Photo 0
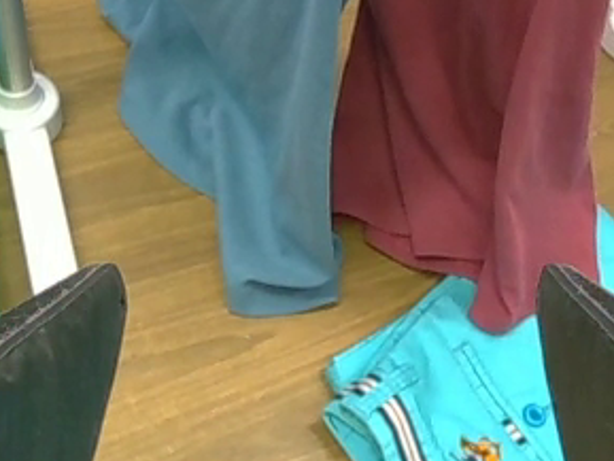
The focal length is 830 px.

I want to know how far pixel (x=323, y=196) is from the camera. I'd estimate 52.1cm.
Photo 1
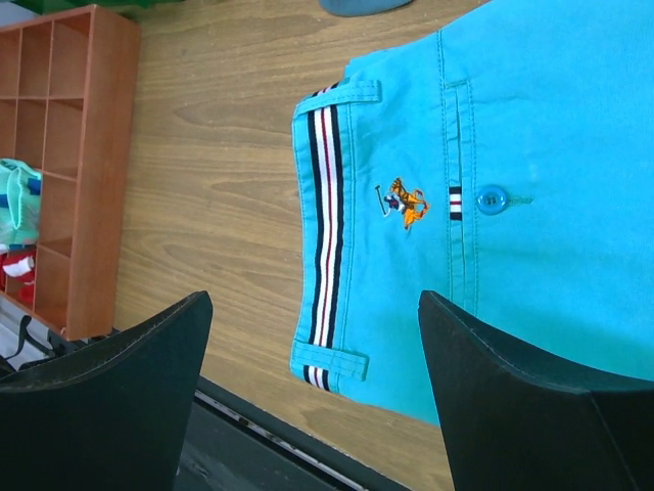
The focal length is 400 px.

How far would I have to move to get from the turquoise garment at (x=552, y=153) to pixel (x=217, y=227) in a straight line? 27.3cm or so.
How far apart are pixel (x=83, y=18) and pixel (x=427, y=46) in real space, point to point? I'd say 38.6cm.
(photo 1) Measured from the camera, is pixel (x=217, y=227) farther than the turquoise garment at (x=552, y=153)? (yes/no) Yes
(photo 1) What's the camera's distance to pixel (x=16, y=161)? It's roughly 47.9cm from the lens.
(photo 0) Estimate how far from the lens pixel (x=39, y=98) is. Somewhere near 61.1cm.
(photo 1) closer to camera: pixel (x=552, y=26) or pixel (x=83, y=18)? Pixel (x=552, y=26) is closer to the camera.
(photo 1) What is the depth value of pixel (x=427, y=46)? Maybe 22.6cm.
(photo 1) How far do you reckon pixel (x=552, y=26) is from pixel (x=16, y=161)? It's about 56.4cm.
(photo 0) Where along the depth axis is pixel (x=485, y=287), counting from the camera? I'd estimate 56.7cm.
